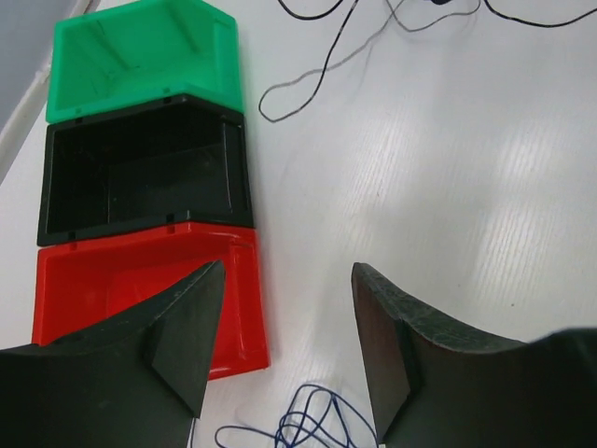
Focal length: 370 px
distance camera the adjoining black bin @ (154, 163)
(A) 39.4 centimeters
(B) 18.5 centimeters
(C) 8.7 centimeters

A

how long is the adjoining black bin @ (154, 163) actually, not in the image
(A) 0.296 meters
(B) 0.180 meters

B

